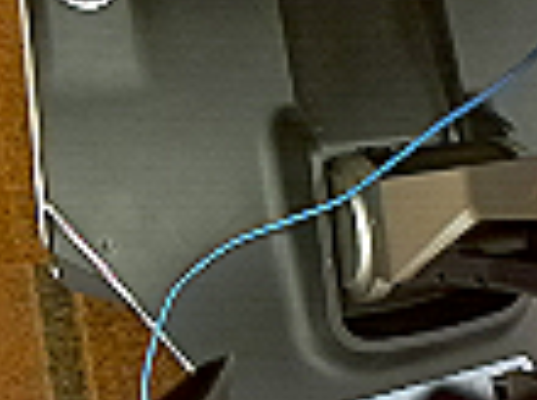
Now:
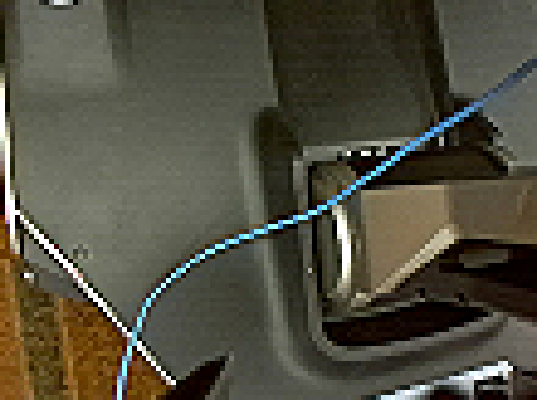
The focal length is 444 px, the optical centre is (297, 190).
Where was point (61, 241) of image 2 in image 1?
[89, 236]
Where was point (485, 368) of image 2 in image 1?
[505, 362]
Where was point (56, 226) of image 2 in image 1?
[84, 221]
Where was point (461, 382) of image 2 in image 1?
[481, 376]
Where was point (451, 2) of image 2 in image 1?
[461, 3]
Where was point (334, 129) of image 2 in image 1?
[349, 125]
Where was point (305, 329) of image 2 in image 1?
[324, 320]
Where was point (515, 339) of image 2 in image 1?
[535, 330]
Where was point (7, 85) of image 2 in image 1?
[37, 90]
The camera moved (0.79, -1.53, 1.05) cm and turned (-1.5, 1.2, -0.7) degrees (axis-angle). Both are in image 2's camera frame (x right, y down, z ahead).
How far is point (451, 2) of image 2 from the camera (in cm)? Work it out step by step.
In image 1: (461, 3)
Lens distortion: small
Without the rotation = (461, 3) rotated by (1.5, -1.2, 0.7) degrees = (455, -7)
Parallax in y = -7 - 2 = -9 px, too small to triangulate
Estimated depth ≈ 48.4 cm
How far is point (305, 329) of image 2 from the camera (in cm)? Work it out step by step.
In image 1: (324, 320)
Lens distortion: small
Without the rotation = (324, 320) rotated by (1.5, -1.2, 0.7) degrees = (313, 308)
Parallax in y = 308 - 329 = -21 px
Pixels from centre = 308 - 190 = 118 px
Depth = (focal length × move down - pixels from centre × move ahead) / parallax = (444 × (-1.53) - 118 × 1.05) / (-21) = (-679.32 - 123.9) / (-21) = -803.22 / (-21) = 38.2 cm
